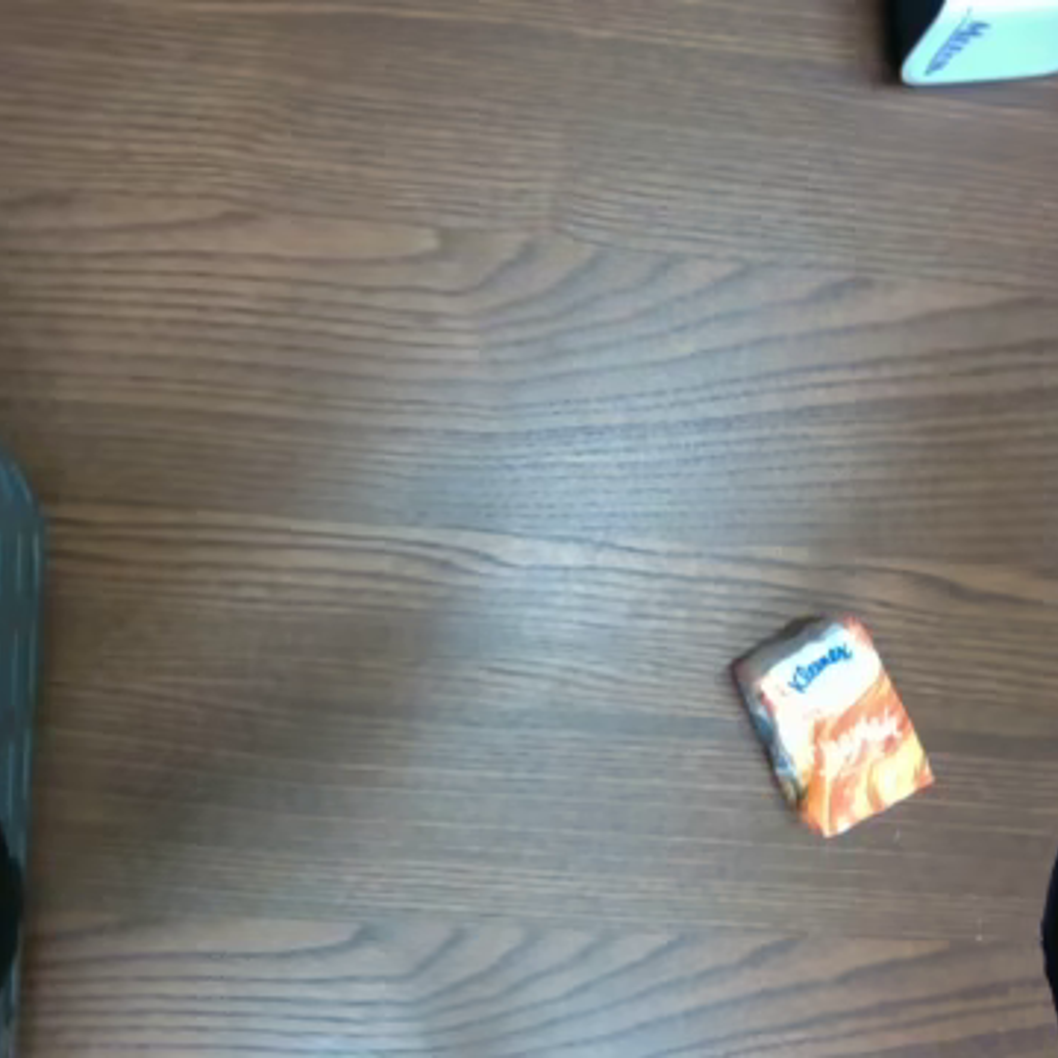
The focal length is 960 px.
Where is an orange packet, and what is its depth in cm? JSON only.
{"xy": [836, 730], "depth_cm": 37.5}
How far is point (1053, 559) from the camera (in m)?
0.416
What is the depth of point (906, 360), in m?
0.411
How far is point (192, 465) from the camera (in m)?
0.384
